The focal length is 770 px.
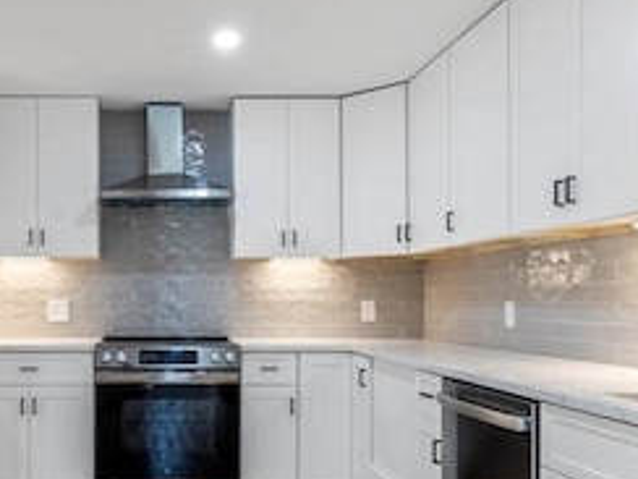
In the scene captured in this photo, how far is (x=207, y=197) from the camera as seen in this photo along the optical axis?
4.07 meters

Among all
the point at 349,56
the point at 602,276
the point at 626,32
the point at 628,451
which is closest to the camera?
the point at 628,451

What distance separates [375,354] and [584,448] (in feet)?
5.78

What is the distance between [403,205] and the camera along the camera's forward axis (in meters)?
4.16

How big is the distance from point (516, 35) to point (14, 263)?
2884 mm

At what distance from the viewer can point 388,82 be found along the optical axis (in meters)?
4.26

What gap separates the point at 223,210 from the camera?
457 centimetres

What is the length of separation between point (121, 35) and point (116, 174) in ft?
4.33

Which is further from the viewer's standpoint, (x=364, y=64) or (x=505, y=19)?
(x=364, y=64)

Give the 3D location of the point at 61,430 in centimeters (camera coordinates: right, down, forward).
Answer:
(-133, 99, 373)

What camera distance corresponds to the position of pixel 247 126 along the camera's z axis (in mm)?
4340

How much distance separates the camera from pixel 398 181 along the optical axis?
418 centimetres

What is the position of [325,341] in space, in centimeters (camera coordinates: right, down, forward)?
(1, 59, 444)

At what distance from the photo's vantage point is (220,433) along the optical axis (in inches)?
151

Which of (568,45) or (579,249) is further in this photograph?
(579,249)

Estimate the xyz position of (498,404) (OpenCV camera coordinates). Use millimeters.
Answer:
(517, 505, 2426)

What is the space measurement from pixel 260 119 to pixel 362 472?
6.48 feet

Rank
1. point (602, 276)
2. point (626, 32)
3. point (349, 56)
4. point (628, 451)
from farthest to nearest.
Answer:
1. point (349, 56)
2. point (602, 276)
3. point (626, 32)
4. point (628, 451)

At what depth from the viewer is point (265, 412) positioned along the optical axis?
13.0 ft

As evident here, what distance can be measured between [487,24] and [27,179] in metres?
2.38

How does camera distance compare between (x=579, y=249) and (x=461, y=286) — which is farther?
(x=461, y=286)

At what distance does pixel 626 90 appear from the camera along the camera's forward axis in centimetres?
239

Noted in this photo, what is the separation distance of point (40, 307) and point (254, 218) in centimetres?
136
